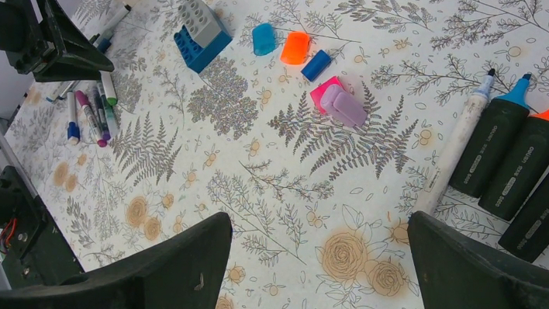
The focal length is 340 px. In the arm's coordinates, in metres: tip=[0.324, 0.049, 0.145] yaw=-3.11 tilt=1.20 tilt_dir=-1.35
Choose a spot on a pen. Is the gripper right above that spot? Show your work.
Pen: at (435, 187)
Going straight down, the gripper lands at: (398, 243)
Gap right in the image ~ 0.035 m
Gap up in the image ~ 0.040 m
Image right, in the arm's axes = (cos(yaw), sin(yaw)) = (cos(-3.11), sin(-3.11)) = (-1.000, -0.032)
Image up, in the arm's axes = (-sin(yaw), cos(yaw)) = (0.032, -1.000)
Move = gap right * image right + gap up * image up = 0.035 * (-1.000, -0.032) + 0.040 * (0.032, -1.000) = (-0.034, -0.041) m
Goal = tip + move = (0.324, 0.049) + (-0.034, -0.041) = (0.290, 0.008) m
Distance to move = sqrt((-0.034)**2 + (-0.041)**2) = 0.053 m
Lined up (within 0.02 m)? 0.053 >= 0.02, so no
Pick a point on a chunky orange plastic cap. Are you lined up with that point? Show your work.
Chunky orange plastic cap: at (296, 47)
Going straight down, the gripper lands at: (398, 243)
Gap right in the image ~ -0.090 m
Gap up in the image ~ 0.208 m
Image right, in the arm's axes = (cos(yaw), sin(yaw)) = (cos(-3.11), sin(-3.11)) = (-1.000, -0.032)
Image up, in the arm's axes = (-sin(yaw), cos(yaw)) = (0.032, -1.000)
Move = gap right * image right + gap up * image up = -0.090 * (-1.000, -0.032) + 0.208 * (0.032, -1.000) = (0.097, -0.205) m
Goal = tip + move = (0.324, 0.049) + (0.097, -0.205) = (0.421, -0.156) m
Distance to move = sqrt(0.097**2 + (-0.205)**2) = 0.227 m
Lined up (within 0.02 m)? 0.227 >= 0.02, so no
